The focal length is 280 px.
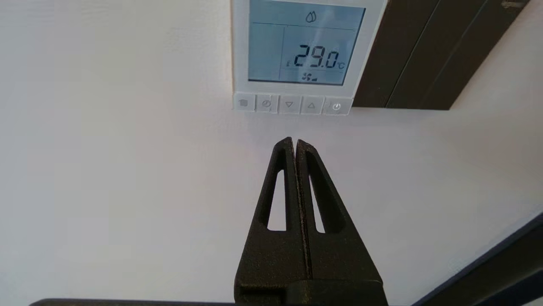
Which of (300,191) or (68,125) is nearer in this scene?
(300,191)

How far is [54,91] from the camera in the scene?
0.179 meters

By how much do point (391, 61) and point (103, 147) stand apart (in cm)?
22.1

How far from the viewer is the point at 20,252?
0.304 meters

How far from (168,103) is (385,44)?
153 mm

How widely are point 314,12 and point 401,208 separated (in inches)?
10.04

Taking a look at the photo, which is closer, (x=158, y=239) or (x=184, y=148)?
(x=184, y=148)

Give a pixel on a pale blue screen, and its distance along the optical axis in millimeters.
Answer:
(303, 47), 164 millimeters

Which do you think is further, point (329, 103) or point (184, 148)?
point (184, 148)

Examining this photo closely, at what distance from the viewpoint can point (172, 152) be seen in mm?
236

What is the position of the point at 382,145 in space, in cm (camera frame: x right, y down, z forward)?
(9.8, -1.1, 24.6)

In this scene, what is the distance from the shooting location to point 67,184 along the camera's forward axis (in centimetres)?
24.0

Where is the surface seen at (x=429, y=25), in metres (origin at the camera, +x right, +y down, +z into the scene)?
(0.093, -0.078, 0.162)

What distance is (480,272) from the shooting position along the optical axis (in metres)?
0.481

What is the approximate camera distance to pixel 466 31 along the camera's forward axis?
167 millimetres

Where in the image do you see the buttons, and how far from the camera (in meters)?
(289,103), 0.193 meters

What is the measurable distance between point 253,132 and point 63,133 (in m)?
0.143

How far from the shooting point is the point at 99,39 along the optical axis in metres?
0.160

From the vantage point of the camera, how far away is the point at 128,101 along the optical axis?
19.3 cm
